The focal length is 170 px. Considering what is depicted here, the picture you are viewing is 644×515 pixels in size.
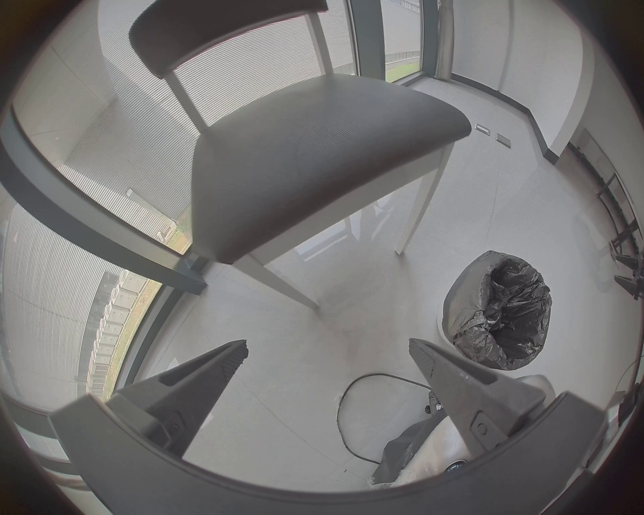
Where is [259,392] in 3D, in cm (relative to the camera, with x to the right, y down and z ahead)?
(-20.3, 43.4, 45.7)

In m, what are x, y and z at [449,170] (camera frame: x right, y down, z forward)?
(0.606, -0.419, 0.648)

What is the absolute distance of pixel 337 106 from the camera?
178 millimetres

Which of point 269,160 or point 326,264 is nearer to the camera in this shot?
point 269,160

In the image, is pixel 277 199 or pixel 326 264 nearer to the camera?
pixel 277 199

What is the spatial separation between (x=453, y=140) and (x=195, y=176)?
1.101 ft

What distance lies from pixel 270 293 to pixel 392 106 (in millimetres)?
582

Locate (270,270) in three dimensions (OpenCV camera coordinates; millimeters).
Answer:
(-71, 16, 237)

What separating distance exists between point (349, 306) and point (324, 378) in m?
0.230

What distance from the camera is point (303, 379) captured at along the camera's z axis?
0.457 m

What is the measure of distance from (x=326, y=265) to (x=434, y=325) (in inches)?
15.36

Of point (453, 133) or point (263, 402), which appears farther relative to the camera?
point (263, 402)

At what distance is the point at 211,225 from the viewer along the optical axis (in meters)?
0.139

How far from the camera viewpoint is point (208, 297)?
618mm

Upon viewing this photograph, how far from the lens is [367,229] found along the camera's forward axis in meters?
0.606

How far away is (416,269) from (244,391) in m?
0.702

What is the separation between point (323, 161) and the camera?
135 millimetres

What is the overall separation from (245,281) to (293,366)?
34.6cm

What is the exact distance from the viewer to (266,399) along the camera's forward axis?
0.445 metres

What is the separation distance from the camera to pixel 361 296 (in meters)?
0.522

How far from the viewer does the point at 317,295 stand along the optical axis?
549 mm
